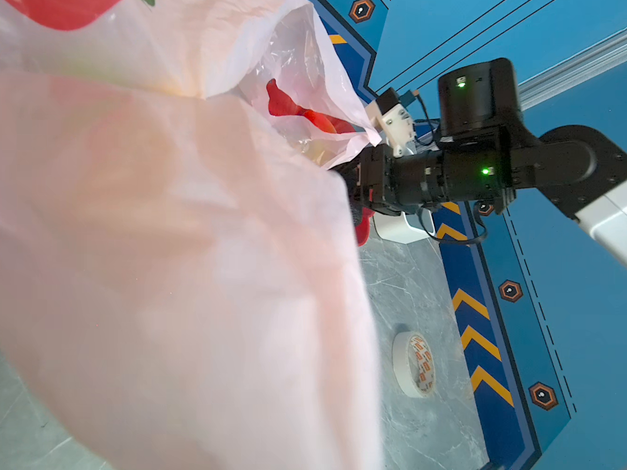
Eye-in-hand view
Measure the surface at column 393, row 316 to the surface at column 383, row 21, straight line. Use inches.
approx. 20.0 in
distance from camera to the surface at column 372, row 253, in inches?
approx. 22.3 in
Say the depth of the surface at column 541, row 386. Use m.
approx. 0.696 m
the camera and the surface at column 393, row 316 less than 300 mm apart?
nope
